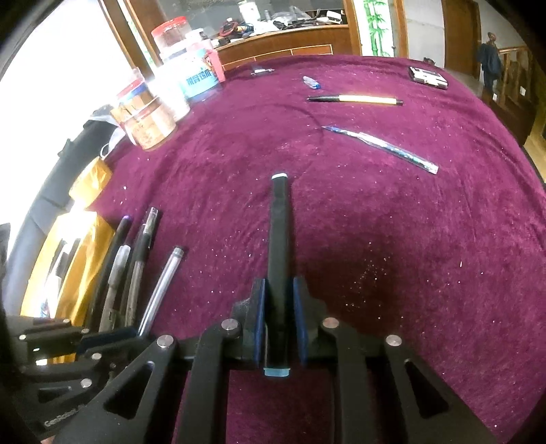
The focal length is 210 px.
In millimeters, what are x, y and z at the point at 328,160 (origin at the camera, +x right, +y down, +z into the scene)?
(50, -65, 182)

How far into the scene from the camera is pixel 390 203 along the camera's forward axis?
0.141 metres

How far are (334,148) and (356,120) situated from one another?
0.065m

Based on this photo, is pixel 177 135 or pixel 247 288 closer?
pixel 247 288

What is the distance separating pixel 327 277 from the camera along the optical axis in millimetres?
125

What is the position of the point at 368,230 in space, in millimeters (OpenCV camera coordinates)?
(64, 0, 134)

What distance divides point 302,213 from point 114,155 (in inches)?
20.36

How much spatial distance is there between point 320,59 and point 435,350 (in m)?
0.585

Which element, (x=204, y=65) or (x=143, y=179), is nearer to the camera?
(x=143, y=179)

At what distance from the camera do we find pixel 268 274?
0.124m

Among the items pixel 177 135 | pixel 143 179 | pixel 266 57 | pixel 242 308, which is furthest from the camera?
pixel 266 57

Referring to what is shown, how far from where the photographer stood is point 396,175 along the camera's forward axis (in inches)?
6.05

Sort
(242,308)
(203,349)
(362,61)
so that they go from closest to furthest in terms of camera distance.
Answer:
(203,349)
(242,308)
(362,61)

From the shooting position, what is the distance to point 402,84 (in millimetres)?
257

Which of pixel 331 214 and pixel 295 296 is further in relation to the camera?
pixel 331 214

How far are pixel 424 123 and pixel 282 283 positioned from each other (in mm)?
251

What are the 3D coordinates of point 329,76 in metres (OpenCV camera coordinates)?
(0.106, -0.299, 0.318)

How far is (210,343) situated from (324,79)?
421 mm

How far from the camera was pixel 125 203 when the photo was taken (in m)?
0.242

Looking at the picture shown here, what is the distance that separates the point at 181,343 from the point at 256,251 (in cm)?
8.8

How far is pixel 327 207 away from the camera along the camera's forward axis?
0.153 meters

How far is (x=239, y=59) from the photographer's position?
847mm

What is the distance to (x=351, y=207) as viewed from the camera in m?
0.148
